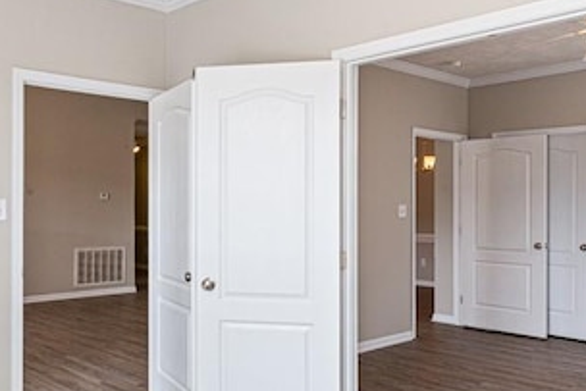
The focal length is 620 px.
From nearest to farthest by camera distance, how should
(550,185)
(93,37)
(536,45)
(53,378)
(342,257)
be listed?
(342,257) < (93,37) < (53,378) < (536,45) < (550,185)

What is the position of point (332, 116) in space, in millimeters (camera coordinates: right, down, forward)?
(175, -380, 3103)

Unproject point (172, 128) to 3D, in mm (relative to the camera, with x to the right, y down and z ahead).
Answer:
(-759, -415, 3789)

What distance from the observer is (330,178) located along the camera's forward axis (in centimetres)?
309

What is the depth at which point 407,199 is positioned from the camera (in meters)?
6.47

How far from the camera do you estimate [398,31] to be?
3033 millimetres

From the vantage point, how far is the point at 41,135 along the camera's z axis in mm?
8177

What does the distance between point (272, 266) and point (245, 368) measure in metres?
0.56

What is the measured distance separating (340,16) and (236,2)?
33.1 inches

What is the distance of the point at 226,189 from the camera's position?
3212 millimetres

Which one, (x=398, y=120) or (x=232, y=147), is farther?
(x=398, y=120)

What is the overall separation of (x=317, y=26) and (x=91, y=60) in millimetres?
1453

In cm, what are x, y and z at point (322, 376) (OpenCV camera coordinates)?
(14, 92, 310)

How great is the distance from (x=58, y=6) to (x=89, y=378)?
109 inches

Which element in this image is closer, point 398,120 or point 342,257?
point 342,257

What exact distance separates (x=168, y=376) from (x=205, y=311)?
2.91ft

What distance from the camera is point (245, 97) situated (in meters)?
3.20

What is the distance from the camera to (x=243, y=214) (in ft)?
10.5

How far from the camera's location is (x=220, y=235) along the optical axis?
10.5 ft

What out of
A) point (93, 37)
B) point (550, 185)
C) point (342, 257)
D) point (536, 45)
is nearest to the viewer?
point (342, 257)

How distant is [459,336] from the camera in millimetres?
6664

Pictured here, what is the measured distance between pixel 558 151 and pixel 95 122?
19.6 ft

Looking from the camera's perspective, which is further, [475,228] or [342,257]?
[475,228]
